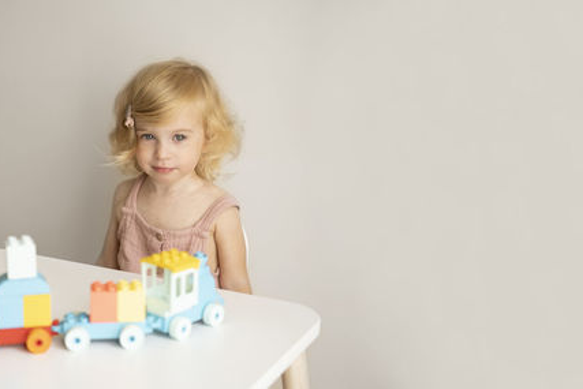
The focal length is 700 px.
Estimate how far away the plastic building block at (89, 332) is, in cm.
76.7
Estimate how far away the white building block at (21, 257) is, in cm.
74.3
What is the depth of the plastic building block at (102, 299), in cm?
76.3
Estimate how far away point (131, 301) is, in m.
0.77
